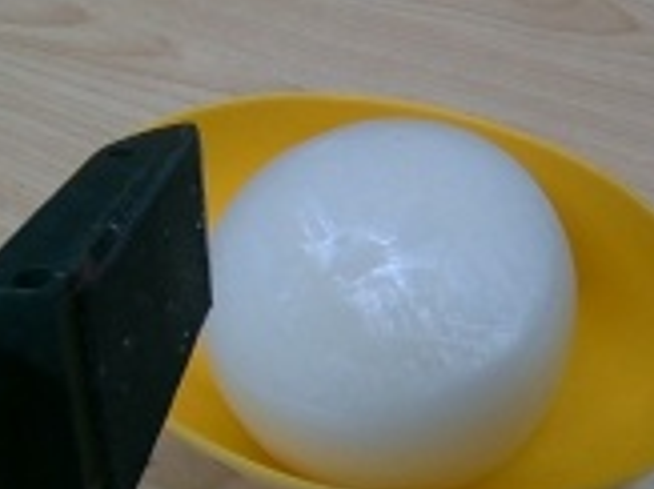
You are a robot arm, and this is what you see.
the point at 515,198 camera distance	14.8 centimeters
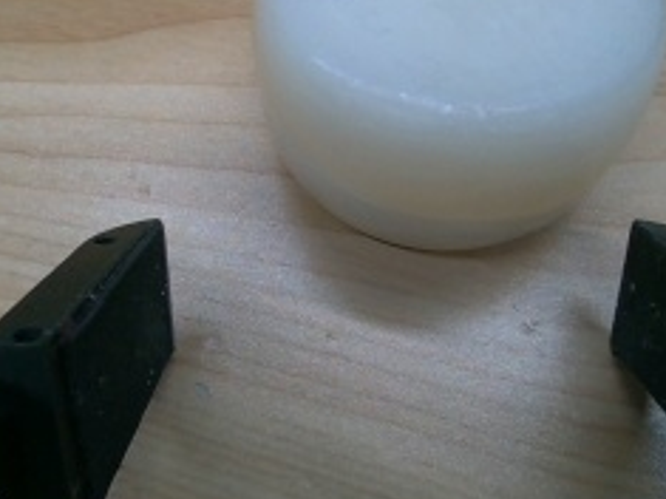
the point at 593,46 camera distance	8.6 centimeters
